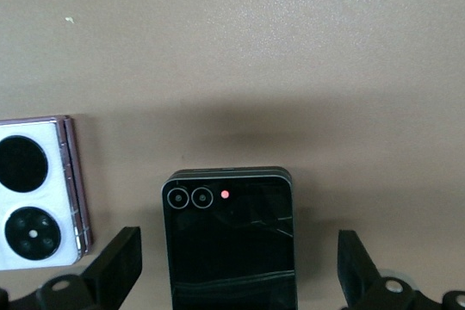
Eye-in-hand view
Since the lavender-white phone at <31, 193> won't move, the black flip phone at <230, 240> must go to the left in the image to meet it.
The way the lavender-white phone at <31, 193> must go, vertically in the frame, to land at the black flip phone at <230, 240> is down.
